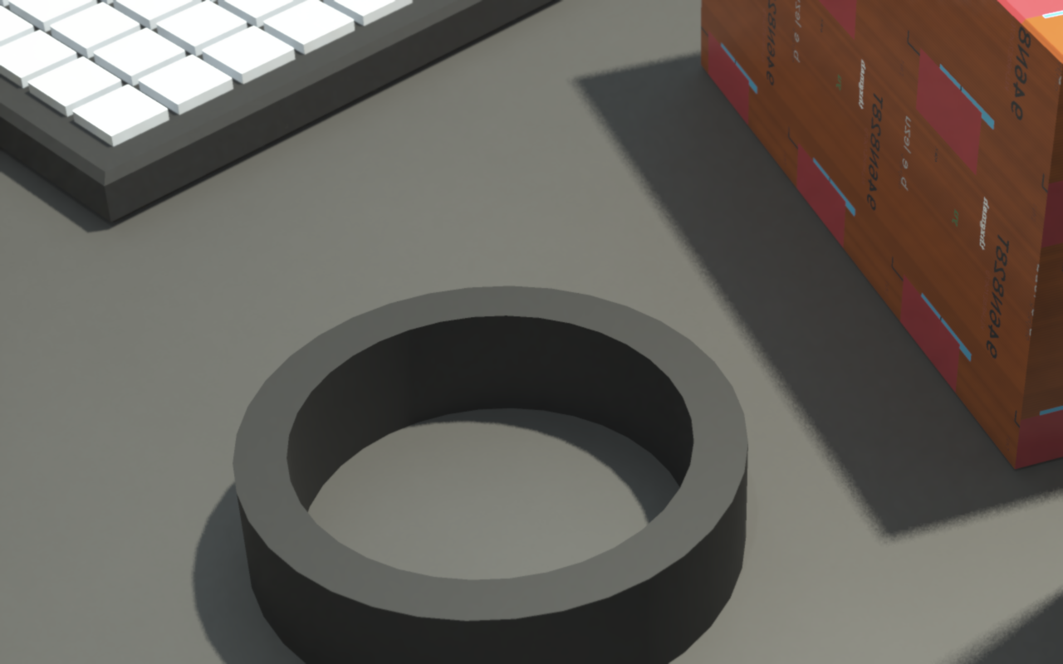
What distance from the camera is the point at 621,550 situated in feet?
1.314

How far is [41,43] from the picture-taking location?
564 millimetres

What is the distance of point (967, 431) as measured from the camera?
45.9 cm

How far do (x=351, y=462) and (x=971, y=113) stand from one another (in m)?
0.140

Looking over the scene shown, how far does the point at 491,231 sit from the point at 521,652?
151 millimetres

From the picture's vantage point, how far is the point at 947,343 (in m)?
0.466

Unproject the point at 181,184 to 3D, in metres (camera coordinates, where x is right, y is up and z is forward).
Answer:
(-0.082, 0.035, 0.537)

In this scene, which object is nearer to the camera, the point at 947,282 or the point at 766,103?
the point at 947,282

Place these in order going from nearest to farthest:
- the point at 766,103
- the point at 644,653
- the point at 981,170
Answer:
the point at 644,653 < the point at 981,170 < the point at 766,103

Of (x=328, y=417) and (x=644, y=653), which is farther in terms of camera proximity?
(x=328, y=417)

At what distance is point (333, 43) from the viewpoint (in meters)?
0.564

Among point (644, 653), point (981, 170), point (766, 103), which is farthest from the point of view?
point (766, 103)

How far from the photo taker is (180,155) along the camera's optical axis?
0.533 metres

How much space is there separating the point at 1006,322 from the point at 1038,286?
17 mm

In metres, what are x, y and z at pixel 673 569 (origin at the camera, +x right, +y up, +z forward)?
(0.025, -0.042, 0.398)

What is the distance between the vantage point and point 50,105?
54.6cm

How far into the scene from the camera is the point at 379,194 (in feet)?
1.756

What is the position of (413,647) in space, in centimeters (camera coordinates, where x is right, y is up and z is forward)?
(-2.0, -5.5, 39.5)

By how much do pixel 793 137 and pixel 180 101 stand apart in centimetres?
14.4

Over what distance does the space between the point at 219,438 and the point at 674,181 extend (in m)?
0.132

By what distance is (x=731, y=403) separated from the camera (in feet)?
1.415

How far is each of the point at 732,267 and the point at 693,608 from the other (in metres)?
0.117

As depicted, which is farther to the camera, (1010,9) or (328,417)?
(328,417)
